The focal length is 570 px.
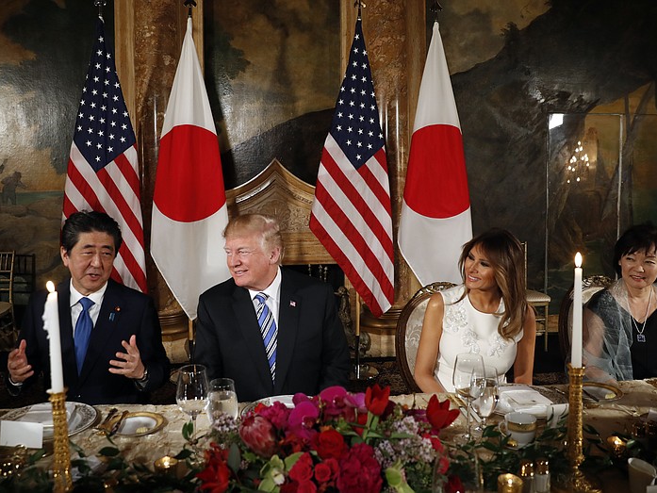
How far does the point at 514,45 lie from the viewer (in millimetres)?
6773

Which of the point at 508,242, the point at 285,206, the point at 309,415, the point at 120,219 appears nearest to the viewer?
the point at 309,415

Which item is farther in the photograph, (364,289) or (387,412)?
(364,289)

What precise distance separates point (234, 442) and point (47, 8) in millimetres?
6232

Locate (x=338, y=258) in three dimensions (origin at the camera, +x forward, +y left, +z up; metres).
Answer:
(4.59, -0.08, -0.10)

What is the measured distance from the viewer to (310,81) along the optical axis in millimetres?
6466

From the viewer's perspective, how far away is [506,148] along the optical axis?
683 cm

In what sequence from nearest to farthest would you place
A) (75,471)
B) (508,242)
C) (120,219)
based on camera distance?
1. (75,471)
2. (508,242)
3. (120,219)

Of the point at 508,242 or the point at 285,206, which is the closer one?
the point at 508,242

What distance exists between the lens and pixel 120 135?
4.45 metres

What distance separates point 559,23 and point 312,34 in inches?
118

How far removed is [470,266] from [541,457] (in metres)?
1.37

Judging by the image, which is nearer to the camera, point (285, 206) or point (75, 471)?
point (75, 471)

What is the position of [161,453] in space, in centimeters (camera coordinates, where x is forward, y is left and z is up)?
(177, 51, -64)

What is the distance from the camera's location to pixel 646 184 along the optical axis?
7.17 metres

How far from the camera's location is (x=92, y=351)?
2.75 meters

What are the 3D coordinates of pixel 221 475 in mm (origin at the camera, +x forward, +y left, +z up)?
(1224, 227, -488)

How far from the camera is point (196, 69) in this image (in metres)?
4.61

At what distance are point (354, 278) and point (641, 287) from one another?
2178 millimetres

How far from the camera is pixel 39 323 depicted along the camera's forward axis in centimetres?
280

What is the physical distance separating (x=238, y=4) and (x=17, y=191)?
3.17 meters

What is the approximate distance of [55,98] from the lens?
20.3 ft

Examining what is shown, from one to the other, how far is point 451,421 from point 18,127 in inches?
247
